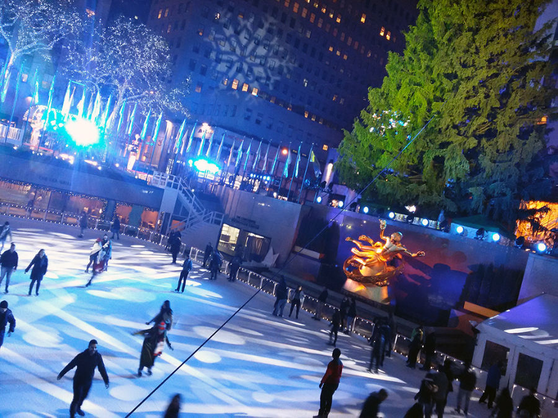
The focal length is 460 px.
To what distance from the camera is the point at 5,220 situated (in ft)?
84.7

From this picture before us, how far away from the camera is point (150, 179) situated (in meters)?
39.9

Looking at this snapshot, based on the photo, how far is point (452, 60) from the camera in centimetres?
2520

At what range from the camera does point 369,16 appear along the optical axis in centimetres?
7638

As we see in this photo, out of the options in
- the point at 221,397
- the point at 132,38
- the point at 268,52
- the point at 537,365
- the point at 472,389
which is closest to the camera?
the point at 221,397

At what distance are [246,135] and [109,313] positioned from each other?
4181 cm

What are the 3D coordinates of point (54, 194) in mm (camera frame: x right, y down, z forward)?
(-17040, -1084, 35188)

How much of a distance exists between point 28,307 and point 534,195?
22224 millimetres

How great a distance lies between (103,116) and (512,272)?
40.7 metres

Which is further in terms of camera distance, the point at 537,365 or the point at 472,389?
the point at 537,365

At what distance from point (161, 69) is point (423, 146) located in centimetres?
4216

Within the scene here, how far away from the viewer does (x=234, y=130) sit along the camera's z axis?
174 ft

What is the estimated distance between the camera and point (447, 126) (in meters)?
25.4

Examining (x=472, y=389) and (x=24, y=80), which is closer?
(x=472, y=389)

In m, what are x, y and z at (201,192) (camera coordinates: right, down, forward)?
(-6.70, -1.40, 40.19)

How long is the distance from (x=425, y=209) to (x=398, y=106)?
626 centimetres

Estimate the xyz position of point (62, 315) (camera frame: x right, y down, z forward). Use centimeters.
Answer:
(-564, 278, 1207)

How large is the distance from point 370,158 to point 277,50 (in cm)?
4349

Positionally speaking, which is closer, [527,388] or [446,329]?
[527,388]

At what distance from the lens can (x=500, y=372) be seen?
12352mm

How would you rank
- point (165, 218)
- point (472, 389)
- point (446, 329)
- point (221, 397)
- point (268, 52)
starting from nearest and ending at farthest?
point (221, 397), point (472, 389), point (446, 329), point (165, 218), point (268, 52)

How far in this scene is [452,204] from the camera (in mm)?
24844

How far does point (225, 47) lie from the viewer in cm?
6438
